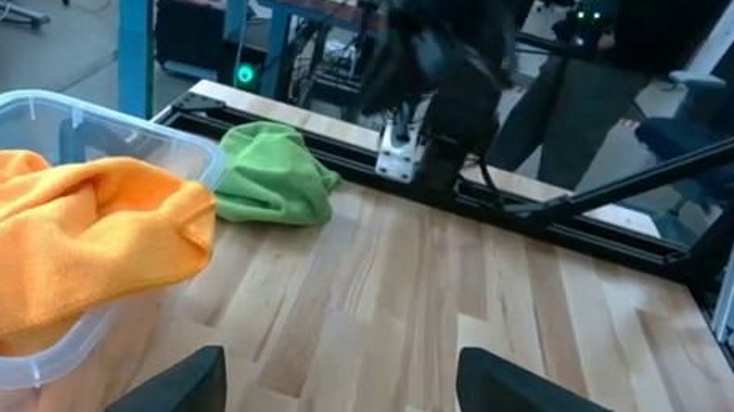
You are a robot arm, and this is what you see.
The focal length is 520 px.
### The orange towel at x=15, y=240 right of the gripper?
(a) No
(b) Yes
a

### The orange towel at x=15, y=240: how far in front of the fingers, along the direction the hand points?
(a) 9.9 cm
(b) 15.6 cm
b

